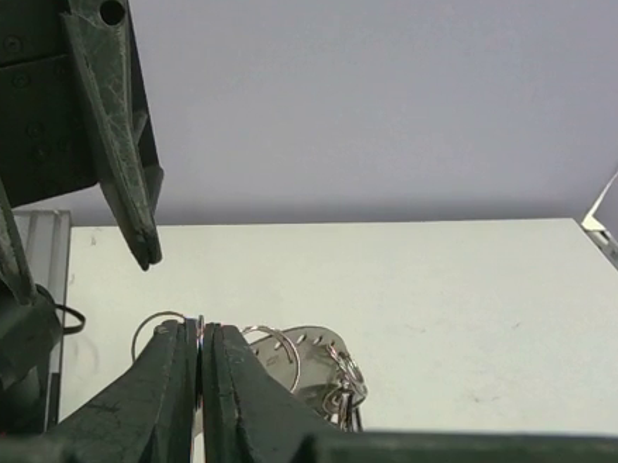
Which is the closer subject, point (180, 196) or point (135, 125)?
point (135, 125)

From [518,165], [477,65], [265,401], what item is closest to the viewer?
[265,401]

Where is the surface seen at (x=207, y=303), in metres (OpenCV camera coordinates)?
(-0.115, 0.081, 0.678)

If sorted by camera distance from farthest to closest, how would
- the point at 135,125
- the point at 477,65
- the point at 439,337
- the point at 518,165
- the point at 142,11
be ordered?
the point at 518,165 > the point at 477,65 > the point at 439,337 > the point at 142,11 > the point at 135,125

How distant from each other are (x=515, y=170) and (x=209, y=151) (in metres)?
0.422

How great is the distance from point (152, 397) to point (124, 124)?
0.341 ft

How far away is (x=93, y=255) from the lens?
702 mm

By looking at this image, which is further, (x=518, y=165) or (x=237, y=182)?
(x=518, y=165)

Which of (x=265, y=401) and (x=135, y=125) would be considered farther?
(x=135, y=125)

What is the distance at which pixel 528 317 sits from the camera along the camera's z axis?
2.502ft

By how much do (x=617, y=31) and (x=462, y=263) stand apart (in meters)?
0.316

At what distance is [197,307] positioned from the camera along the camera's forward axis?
670mm

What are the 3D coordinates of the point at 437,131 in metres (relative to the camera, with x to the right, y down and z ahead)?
(0.156, -0.124, 0.803)

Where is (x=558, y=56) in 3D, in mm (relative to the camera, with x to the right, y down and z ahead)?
(286, -203, 775)

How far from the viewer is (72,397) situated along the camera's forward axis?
1.788ft

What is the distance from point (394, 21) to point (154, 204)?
22.05 inches

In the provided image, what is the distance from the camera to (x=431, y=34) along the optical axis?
0.711 m

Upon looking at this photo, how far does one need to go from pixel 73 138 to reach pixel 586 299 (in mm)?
739

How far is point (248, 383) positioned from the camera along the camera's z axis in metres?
0.101

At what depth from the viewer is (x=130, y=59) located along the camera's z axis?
0.186 meters

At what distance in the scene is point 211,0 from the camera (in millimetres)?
620

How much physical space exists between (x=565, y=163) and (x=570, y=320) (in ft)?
0.767

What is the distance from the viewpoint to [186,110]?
69.3 cm
